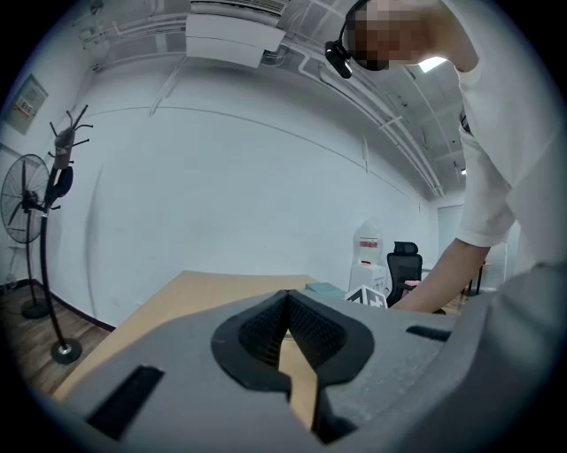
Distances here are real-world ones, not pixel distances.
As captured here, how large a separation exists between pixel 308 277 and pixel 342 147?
1.64 metres

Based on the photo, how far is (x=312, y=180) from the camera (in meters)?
1.30

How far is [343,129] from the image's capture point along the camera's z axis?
1598 mm

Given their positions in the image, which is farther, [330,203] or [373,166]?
[373,166]

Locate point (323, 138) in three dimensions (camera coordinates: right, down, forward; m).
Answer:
(0.471, -1.053, 1.421)

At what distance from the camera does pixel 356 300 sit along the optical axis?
224 millimetres

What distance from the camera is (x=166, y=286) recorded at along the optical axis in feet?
1.67

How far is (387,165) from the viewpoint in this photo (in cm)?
200.9

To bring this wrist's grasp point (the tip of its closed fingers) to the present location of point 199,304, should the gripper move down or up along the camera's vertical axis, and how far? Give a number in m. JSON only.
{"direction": "down", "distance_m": 0.276}

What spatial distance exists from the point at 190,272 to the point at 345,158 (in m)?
2.00

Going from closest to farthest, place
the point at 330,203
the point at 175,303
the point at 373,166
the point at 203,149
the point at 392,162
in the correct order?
1. the point at 175,303
2. the point at 203,149
3. the point at 330,203
4. the point at 373,166
5. the point at 392,162

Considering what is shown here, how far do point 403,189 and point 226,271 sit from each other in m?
3.36

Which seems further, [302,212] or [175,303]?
[302,212]

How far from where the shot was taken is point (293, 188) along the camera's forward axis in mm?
1206

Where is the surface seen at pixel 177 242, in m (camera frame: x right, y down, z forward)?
(-0.783, 0.130, 0.821)

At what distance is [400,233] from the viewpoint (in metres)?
1.98

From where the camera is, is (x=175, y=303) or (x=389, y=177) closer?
(x=175, y=303)

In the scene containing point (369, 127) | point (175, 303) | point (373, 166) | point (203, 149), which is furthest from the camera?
point (369, 127)

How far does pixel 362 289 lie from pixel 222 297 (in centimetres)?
59.4

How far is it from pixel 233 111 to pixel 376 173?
2100 mm

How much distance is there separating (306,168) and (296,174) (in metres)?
0.15

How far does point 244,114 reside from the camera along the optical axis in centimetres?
107.5

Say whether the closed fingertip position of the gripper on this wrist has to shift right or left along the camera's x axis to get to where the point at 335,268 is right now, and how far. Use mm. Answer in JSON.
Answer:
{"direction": "right", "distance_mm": 525}

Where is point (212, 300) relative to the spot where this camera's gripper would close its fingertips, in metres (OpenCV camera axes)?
(-0.334, 0.285, 0.401)

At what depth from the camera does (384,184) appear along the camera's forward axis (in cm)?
187.4

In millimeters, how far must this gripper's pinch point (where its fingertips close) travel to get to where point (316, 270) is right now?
1229

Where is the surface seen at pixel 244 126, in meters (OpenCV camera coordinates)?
(-0.385, -0.939, 1.067)
